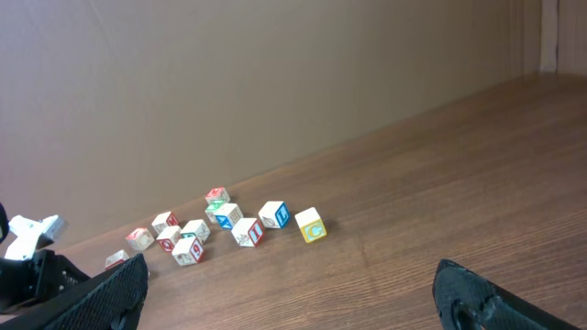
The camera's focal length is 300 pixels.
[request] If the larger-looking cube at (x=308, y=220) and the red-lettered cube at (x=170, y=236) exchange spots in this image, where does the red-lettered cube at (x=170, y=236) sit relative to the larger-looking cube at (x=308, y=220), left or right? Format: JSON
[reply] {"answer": "right"}
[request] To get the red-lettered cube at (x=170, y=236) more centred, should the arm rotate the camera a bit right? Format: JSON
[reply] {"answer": "no"}
